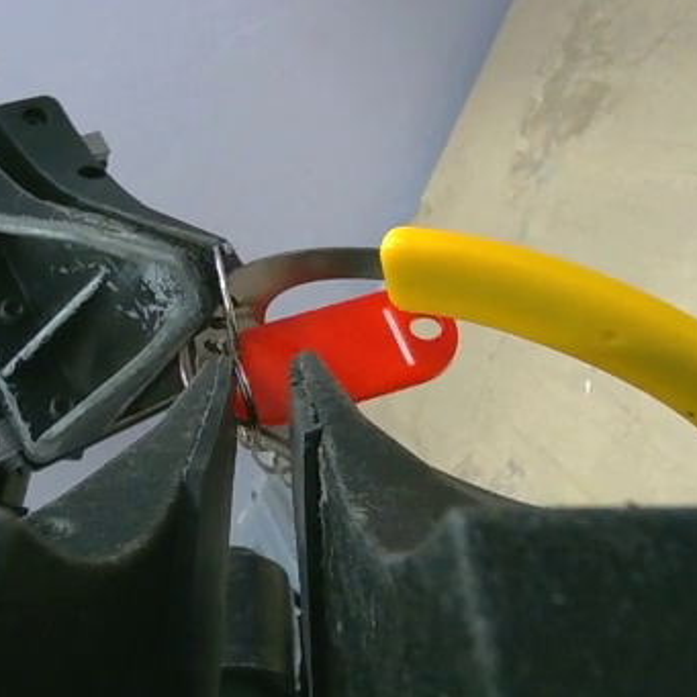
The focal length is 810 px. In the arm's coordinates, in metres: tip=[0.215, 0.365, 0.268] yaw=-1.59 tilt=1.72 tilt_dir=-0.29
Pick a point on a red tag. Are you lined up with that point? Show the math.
Red tag: at (381, 350)
Going straight down, the gripper lands at: (275, 380)
Gap right in the picture ~ 0.014 m
Gap up in the picture ~ 0.002 m
Picture right, in the arm's axes = (cos(yaw), sin(yaw)) = (cos(-1.59), sin(-1.59)) = (-0.019, -1.000)
Picture up, in the arm's axes = (-sin(yaw), cos(yaw)) = (1.000, -0.019)
Move = gap right * picture right + gap up * picture up = 0.014 * (-0.019, -1.000) + 0.002 * (1.000, -0.019) = (0.002, -0.014) m
Target = tip + move = (0.215, 0.365) + (0.002, -0.014) = (0.217, 0.351) m
Length of the move = sqrt(0.002**2 + (-0.014)**2) = 0.014 m
Lined up (within 0.02 m)? 0.014 < 0.02, so yes
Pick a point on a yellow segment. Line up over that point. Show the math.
Yellow segment: at (534, 297)
Going straight down, the gripper lands at: (275, 380)
Gap right in the picture ~ 0.041 m
Gap up in the picture ~ -0.007 m, ignoring height (the point only appears above the landing spot because of the viewpoint)
Picture right, in the arm's axes = (cos(yaw), sin(yaw)) = (cos(-1.59), sin(-1.59)) = (-0.019, -1.000)
Picture up, in the arm's axes = (-sin(yaw), cos(yaw)) = (1.000, -0.019)
Move = gap right * picture right + gap up * picture up = 0.041 * (-0.019, -1.000) + (-0.007) * (1.000, -0.019) = (-0.008, -0.041) m
Target = tip + move = (0.215, 0.365) + (-0.008, -0.041) = (0.207, 0.324) m
Length of the move = sqrt((-0.008)**2 + (-0.041)**2) = 0.042 m
Lined up before moving (within 0.02 m)? 0.042 >= 0.02, so no
